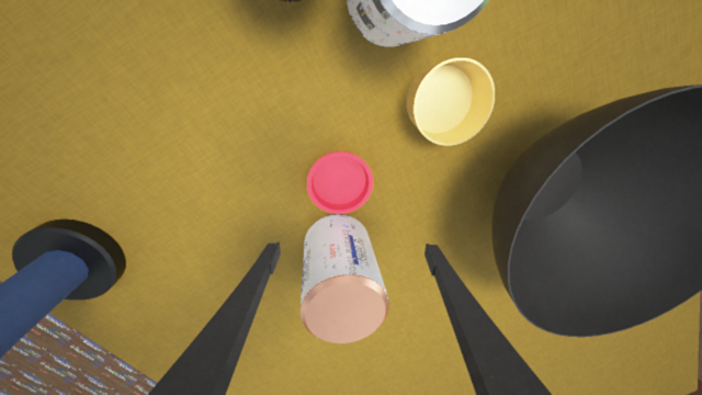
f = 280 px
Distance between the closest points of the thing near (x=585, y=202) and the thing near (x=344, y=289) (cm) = 9.6 centimeters
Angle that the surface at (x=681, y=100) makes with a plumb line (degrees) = 23°
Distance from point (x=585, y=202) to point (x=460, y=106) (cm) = 19.7 centimeters
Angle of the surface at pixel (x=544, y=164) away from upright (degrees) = 11°
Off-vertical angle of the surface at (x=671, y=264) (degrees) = 18°
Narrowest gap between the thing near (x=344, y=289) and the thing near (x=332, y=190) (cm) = 0.6 centimeters
